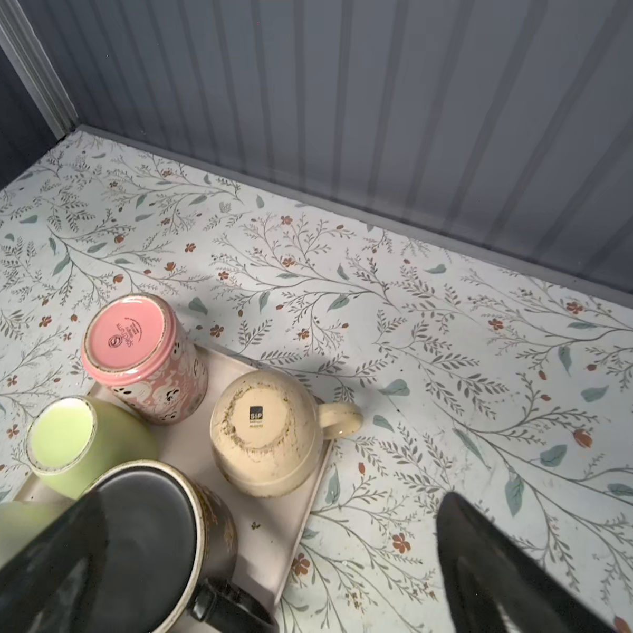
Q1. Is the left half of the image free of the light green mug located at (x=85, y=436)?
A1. No

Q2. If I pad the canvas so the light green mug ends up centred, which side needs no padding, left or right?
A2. Right

